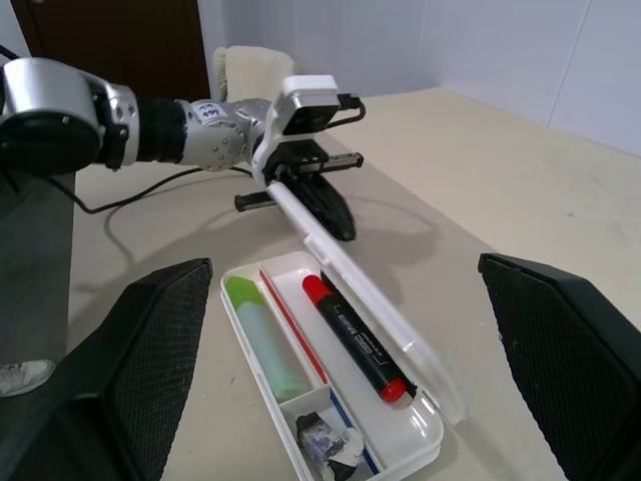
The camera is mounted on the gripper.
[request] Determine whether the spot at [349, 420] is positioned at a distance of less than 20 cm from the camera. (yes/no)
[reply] No.
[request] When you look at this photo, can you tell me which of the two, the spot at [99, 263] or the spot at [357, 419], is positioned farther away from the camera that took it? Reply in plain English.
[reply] When the spot at [99, 263] and the spot at [357, 419] are compared by camera distance, the farther is the spot at [99, 263].
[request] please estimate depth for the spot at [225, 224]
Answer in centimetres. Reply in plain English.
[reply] From the viewpoint of this photo, the spot at [225, 224] is 43.1 cm away.
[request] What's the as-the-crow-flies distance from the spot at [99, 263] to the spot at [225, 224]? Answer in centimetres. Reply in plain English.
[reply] Going straight from the spot at [99, 263] to the spot at [225, 224] covers 12.8 cm.
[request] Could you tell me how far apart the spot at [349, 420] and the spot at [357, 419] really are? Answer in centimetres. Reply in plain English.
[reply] The estimated distance from the spot at [357, 419] to the spot at [349, 420] is 1.9 cm.
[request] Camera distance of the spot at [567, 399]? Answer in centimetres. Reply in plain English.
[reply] In this image, the depth of the spot at [567, 399] is roughly 6.9 cm.
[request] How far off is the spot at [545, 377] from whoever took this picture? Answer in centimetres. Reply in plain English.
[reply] The range from the camera to the spot at [545, 377] is 7.5 cm.
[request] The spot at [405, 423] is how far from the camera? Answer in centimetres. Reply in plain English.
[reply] The spot at [405, 423] appears at a camera distance of 25.3 cm.
